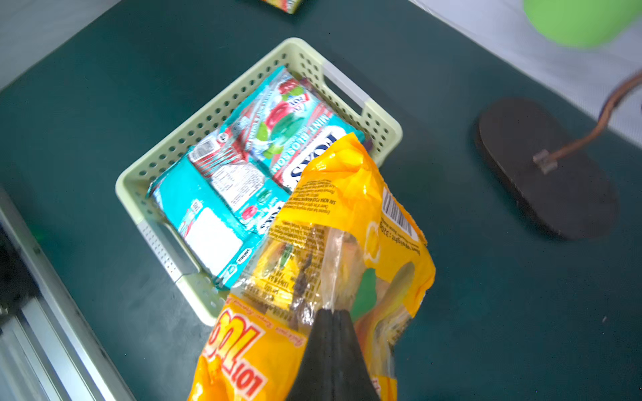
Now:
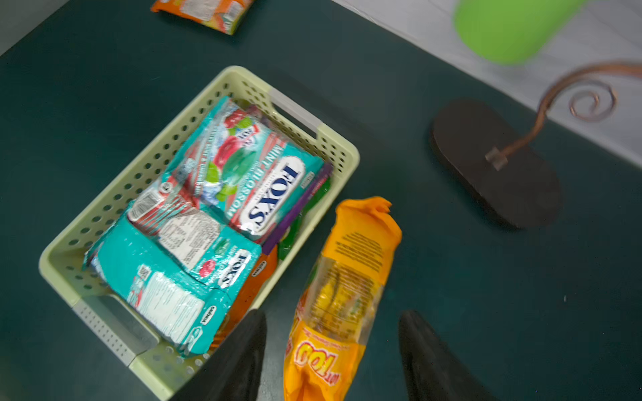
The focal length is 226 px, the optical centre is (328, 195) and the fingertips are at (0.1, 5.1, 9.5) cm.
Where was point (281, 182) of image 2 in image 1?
[323, 148]
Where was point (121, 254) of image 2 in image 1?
[179, 189]
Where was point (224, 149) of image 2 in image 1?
[276, 112]
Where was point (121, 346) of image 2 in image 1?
[171, 264]
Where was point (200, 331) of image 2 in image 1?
[235, 269]
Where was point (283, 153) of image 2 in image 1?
[329, 122]
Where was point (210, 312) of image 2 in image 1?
[245, 254]
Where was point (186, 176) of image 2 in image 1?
[239, 132]
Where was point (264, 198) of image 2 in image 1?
[307, 160]
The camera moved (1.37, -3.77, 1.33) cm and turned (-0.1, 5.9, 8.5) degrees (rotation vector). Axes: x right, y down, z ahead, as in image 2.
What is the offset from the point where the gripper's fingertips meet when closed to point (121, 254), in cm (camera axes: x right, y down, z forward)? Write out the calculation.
In image 1: (179, 189)
Lens distortion: small, but non-square pixels can throw off triangulation
Depth by eye ~ 23.9 cm
Right of the camera ~ -22.1 cm
Down from the camera ~ 5.9 cm
From the fingertips = (right, down, depth) - fingertips = (-22.1, 5.9, 23.9) - (0.1, 5.1, 9.5) = (-22.2, 0.8, 14.4) cm
Between the fingers? no
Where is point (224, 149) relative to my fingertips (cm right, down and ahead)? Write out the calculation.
In image 1: (276, 112)
Lens distortion: small, but non-square pixels can throw off triangulation
Depth by eye ~ 28.2 cm
Right of the camera ~ -13.0 cm
Down from the camera ~ -5.3 cm
From the fingertips = (right, down, depth) - fingertips = (-13.0, -5.3, 28.2) - (0.1, 5.1, 9.5) = (-13.1, -10.4, 18.7) cm
Between the fingers? no
